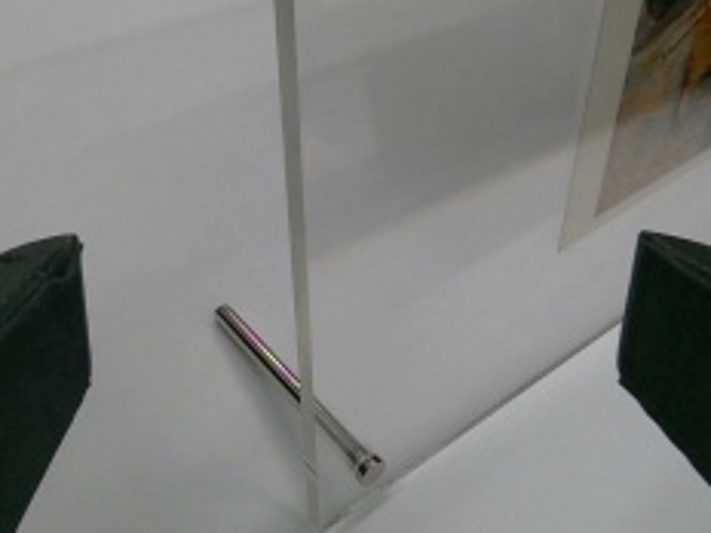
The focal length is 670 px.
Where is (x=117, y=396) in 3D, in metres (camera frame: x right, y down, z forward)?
(-0.066, 0.036, 0.180)

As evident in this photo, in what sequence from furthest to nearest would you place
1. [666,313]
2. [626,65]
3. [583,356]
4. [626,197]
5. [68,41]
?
[68,41] → [583,356] → [626,197] → [626,65] → [666,313]

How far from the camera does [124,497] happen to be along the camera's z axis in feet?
0.532

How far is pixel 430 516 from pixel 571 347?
0.074m

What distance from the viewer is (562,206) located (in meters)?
0.168

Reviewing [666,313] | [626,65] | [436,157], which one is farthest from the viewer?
[626,65]

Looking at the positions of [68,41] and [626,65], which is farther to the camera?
[68,41]

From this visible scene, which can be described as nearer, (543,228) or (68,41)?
(543,228)

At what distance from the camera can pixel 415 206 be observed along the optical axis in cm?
12.9

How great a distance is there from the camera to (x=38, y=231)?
0.215 m

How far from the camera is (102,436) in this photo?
0.172 m

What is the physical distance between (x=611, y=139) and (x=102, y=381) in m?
0.148

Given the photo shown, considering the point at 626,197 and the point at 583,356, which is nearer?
the point at 626,197

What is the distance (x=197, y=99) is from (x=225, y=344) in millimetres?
127

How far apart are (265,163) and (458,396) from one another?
0.120 meters

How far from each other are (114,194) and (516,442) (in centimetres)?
15.5

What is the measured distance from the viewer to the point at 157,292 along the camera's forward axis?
206mm

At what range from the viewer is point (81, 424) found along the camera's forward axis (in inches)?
6.81

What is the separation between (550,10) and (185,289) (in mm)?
133

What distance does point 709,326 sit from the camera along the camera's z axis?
3.42 inches

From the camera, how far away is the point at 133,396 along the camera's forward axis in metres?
0.181

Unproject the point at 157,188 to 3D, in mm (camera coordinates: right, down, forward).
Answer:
(-73, -29, 237)

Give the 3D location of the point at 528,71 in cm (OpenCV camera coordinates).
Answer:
(3.4, -3.8, 13.3)
